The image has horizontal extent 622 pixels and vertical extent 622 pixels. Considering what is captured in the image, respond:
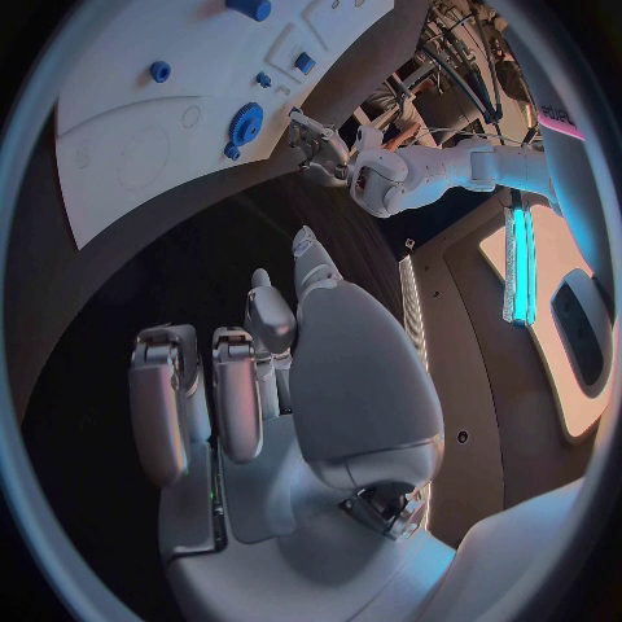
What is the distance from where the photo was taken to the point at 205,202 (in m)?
0.29

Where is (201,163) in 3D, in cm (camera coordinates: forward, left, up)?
(19.4, 15.3, 17.2)

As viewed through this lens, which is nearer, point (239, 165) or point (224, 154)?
point (224, 154)

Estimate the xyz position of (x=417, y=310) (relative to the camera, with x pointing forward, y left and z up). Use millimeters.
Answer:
(1827, -1322, 1)

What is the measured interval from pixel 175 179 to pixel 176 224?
0.319 feet

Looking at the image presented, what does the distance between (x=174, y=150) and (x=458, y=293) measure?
7.272ft

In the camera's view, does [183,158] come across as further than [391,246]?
No

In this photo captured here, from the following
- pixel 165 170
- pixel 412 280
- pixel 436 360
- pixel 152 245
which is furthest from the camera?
pixel 412 280

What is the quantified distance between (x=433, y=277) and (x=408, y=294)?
0.38 meters

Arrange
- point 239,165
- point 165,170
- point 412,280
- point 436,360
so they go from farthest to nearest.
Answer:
point 412,280
point 436,360
point 239,165
point 165,170

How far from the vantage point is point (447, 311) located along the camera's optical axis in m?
1.47

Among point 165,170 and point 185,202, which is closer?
point 165,170

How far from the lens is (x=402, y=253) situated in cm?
264.6

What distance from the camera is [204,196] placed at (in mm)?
267

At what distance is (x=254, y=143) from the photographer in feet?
0.87

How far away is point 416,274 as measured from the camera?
2181 mm

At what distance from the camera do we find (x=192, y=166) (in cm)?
18.2

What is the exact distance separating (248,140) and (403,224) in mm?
2898

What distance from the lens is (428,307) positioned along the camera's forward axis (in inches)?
67.61

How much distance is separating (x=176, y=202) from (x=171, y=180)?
0.05m

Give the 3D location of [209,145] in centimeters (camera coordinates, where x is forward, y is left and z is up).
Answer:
(17.9, 13.4, 18.3)

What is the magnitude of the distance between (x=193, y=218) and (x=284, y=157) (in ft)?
0.98

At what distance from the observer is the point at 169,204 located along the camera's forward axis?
19.6cm
